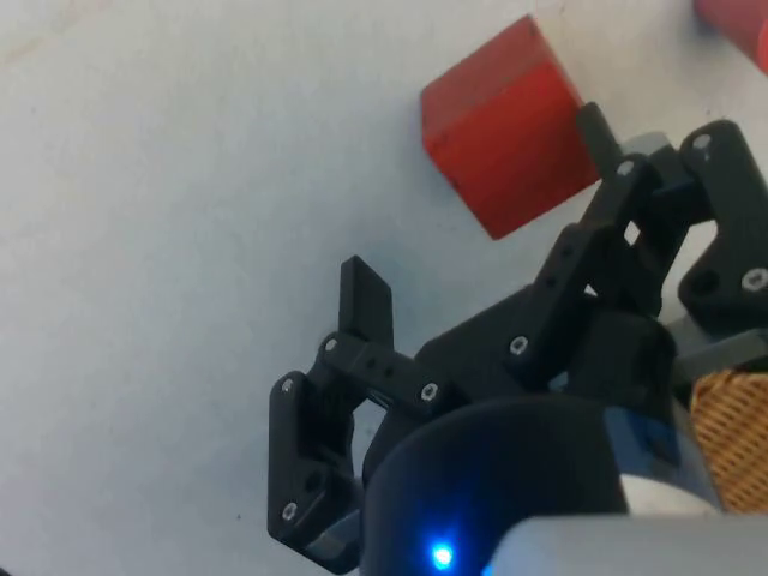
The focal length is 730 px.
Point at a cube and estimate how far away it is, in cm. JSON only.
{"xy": [509, 126], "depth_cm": 23.3}
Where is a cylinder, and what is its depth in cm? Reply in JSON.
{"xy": [735, 22], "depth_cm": 22.9}
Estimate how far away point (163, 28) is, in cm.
27.4
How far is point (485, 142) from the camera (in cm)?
23.7
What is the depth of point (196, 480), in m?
0.433
